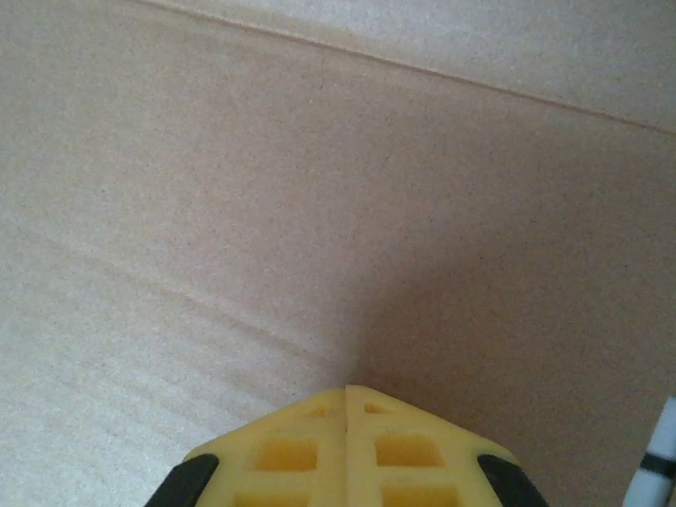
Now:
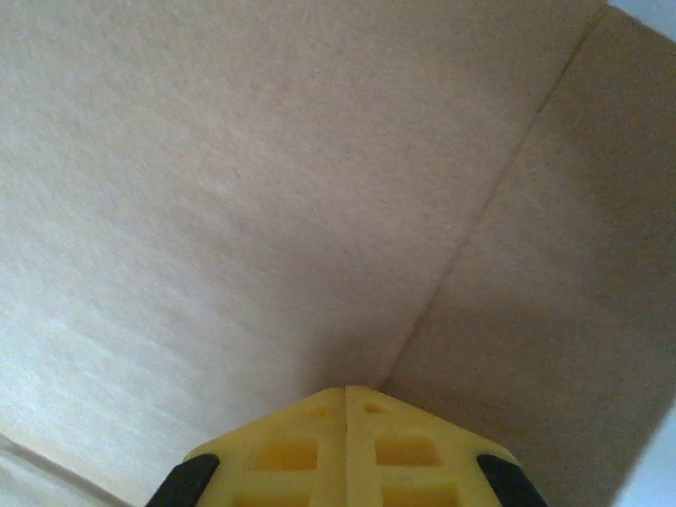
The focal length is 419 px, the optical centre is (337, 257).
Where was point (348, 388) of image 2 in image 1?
on the gripper
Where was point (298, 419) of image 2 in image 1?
on the gripper
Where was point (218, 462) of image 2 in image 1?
on the gripper
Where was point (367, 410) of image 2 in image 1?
on the gripper
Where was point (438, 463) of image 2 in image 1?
on the gripper
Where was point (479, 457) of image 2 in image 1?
on the gripper
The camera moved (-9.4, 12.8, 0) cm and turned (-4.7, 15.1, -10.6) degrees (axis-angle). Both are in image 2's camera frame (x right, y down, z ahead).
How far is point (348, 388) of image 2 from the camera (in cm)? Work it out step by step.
Same point in image 1: it moves with the camera, so can't triangulate
Depth ≈ 8.8 cm
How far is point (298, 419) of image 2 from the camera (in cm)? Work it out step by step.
Same point in image 1: it moves with the camera, so can't triangulate
Depth ≈ 7.5 cm
